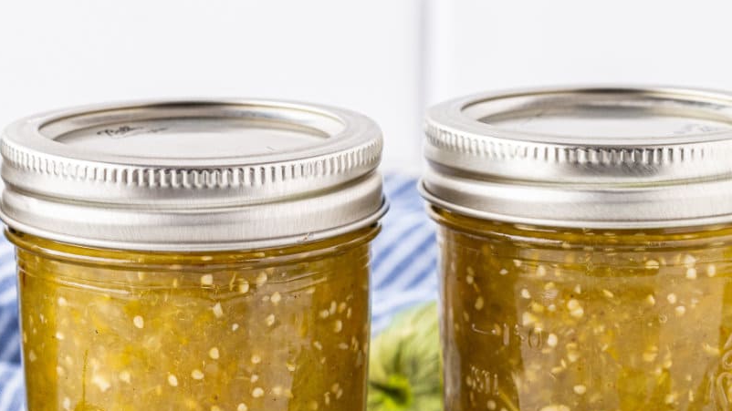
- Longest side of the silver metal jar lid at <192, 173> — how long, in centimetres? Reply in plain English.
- 6.7 cm end to end.
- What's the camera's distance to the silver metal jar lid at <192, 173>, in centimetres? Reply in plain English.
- Maybe 41.2 cm.
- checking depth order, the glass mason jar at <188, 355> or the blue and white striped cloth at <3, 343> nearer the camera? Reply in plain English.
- The glass mason jar is closest.
